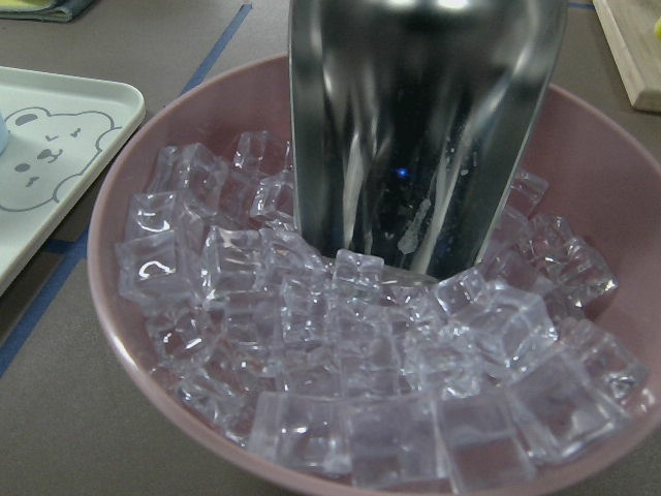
Seen from the camera, the spot at pixel (588, 454) lies at a depth of 4.6 inches.
Seen from the camera, the spot at pixel (637, 119) lies at a depth of 14.2 inches.
Seen from the camera, the spot at pixel (569, 114) lies at a depth of 8.1 inches.
Seen from the camera, the spot at pixel (623, 237) lies at a depth of 7.5 inches.
Seen from the camera, the spot at pixel (136, 89) lies at a depth of 14.9 inches.
Seen from the camera, the spot at pixel (148, 386) lies at a depth of 4.8 inches.
The distance between the lens and the spot at pixel (81, 197) is 11.8 inches.
The spot at pixel (623, 237) and the spot at pixel (588, 454) sit about 4.2 inches from each other.
